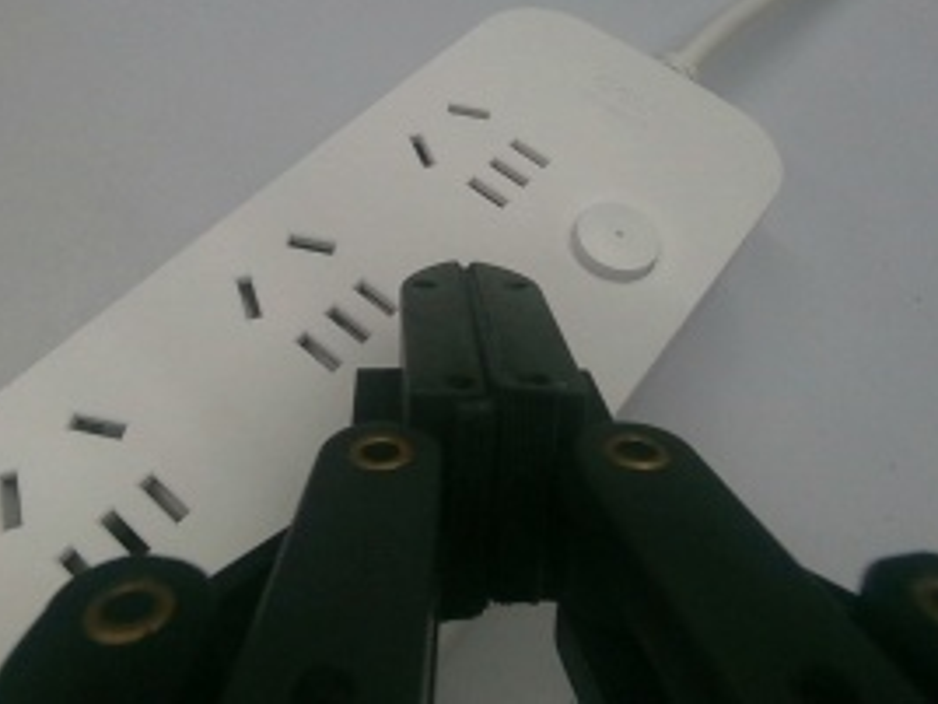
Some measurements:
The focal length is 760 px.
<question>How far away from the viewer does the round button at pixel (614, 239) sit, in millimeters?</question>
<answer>127mm</answer>
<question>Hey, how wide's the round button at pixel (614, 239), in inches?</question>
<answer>0.6in</answer>
